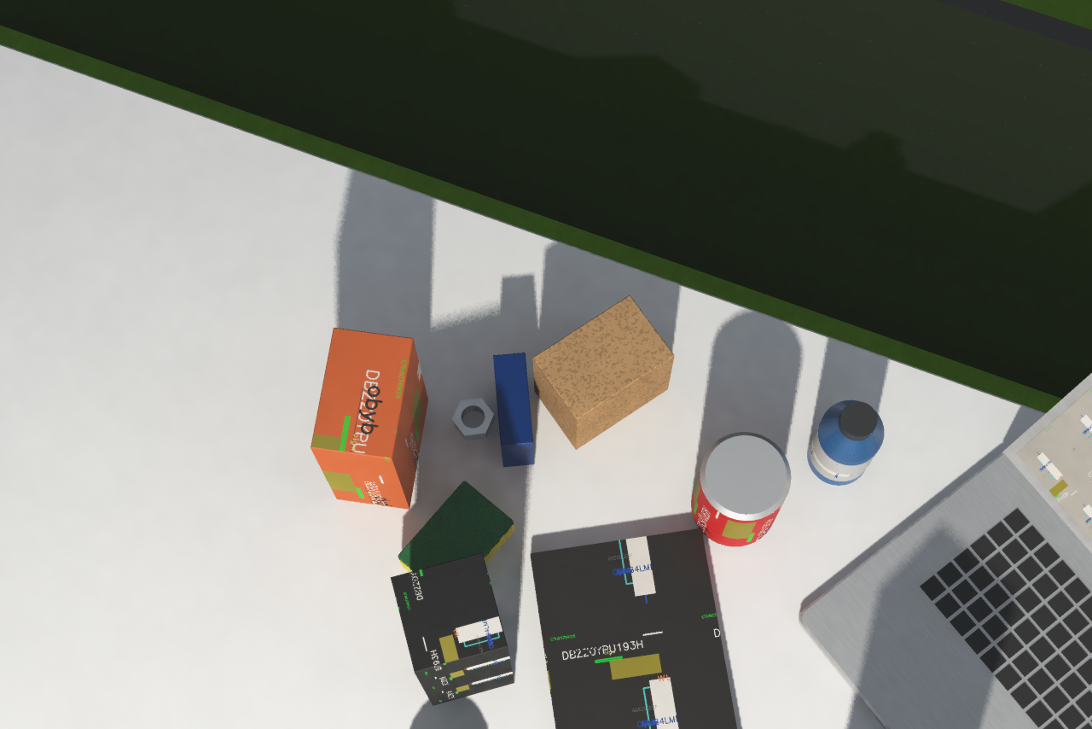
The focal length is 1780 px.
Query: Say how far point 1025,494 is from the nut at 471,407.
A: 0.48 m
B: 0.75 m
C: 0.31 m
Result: A
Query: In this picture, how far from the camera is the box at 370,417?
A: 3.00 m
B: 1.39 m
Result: B
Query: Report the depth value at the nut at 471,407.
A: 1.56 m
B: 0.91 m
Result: A
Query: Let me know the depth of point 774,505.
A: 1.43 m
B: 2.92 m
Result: A
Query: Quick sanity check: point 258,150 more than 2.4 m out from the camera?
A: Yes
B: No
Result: B
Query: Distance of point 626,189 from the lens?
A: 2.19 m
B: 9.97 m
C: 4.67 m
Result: A
